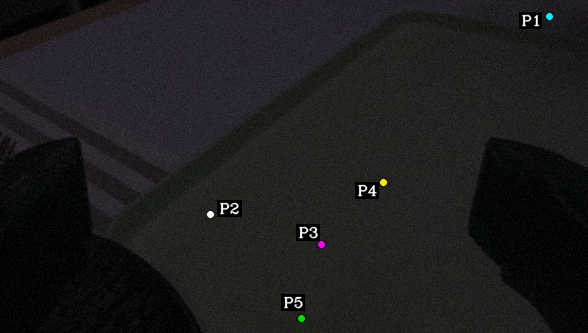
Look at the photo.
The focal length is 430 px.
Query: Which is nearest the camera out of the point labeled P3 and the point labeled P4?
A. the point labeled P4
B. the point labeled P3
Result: B. the point labeled P3
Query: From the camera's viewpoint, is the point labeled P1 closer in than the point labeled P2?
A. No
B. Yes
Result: A. No
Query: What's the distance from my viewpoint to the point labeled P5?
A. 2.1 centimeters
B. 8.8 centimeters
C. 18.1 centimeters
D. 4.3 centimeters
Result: C. 18.1 centimeters
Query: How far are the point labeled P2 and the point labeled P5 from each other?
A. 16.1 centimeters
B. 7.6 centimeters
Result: B. 7.6 centimeters
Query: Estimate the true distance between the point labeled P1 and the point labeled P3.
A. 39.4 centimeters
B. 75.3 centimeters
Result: A. 39.4 centimeters
